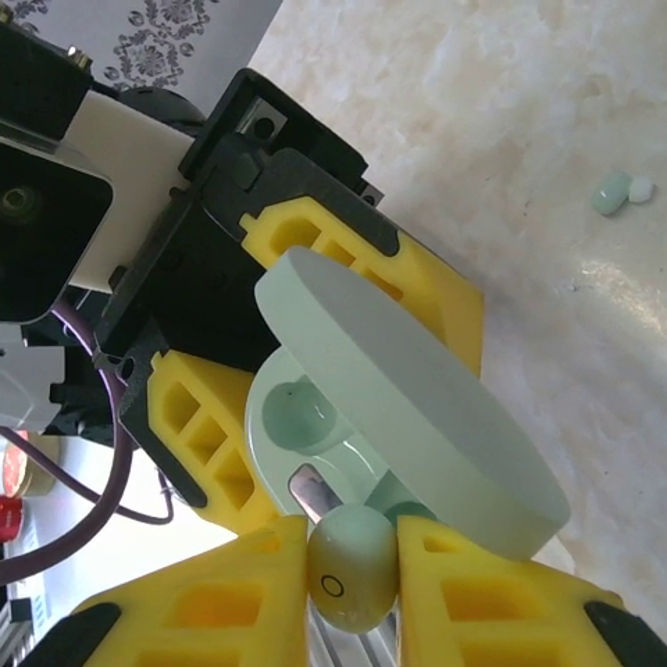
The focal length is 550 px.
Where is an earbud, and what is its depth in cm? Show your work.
Pixel: (352, 548)
Edges: (352, 505), (352, 632)
Size in pixels = 632 − 505 = 127 px
True size ≈ 1.9 cm
Distance from the camera = focal length × true size / size in pixels = 550 × 1.9 / 127 = 8.2 cm
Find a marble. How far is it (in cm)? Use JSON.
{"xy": [639, 323], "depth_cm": 25.6}
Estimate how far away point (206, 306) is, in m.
0.16
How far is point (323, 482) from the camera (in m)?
0.11
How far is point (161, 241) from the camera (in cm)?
14.5
